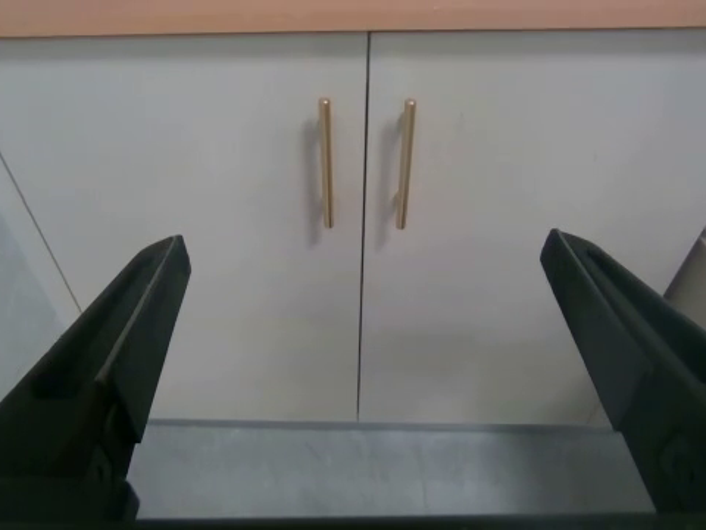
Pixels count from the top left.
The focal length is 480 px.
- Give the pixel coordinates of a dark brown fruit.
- can't see any dark brown fruit
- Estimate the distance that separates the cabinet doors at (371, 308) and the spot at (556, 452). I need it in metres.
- ~0.576 metres
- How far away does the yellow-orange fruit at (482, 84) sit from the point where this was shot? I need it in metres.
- not in this picture
